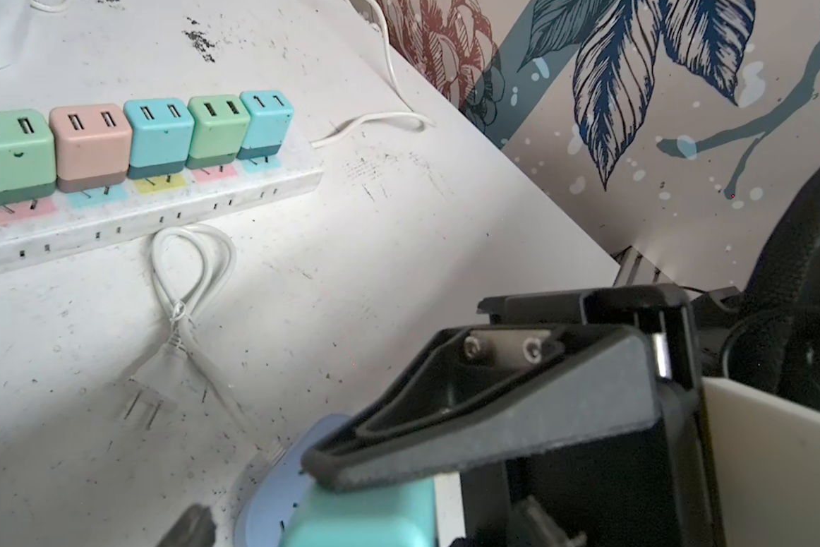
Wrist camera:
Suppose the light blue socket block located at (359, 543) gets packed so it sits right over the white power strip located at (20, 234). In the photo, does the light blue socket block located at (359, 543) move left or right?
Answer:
left
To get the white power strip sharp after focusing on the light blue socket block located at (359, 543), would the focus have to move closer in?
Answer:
no
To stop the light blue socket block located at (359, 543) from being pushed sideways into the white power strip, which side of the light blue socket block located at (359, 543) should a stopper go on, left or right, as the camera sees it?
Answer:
left
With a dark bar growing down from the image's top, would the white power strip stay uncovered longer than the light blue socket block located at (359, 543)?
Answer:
no
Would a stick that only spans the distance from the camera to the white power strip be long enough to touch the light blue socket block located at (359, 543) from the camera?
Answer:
yes
